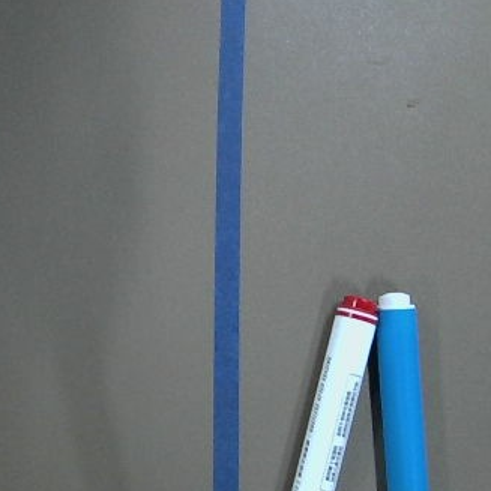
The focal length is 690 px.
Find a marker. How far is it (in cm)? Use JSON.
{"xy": [400, 370], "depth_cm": 26.2}
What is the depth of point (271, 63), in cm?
28.2
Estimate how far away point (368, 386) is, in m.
0.272
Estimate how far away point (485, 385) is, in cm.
27.4
